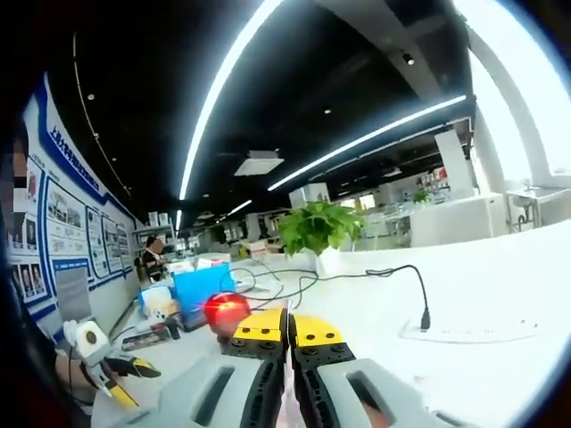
Turning the image 90 degrees counterclockwise, in which half would the blue box at column 194, row 285 land, bottom or top?

bottom

The blue box at column 194, row 285 would vanish from the frame earliest under a pan in which direction, left or right?

right

